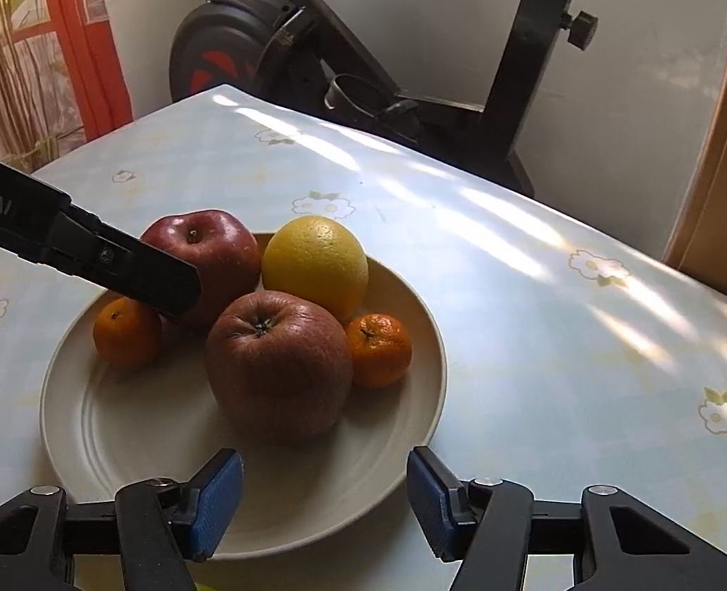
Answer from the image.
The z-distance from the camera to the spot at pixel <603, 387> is 259 mm.
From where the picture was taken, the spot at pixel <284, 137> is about 478 mm away.
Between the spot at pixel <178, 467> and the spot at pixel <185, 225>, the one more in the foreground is the spot at pixel <178, 467>.
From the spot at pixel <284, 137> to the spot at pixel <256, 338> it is 323 mm.
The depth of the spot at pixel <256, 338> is 204 mm.
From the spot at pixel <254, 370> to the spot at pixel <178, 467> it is 67 mm.
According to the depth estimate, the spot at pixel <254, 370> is 198 mm from the camera.
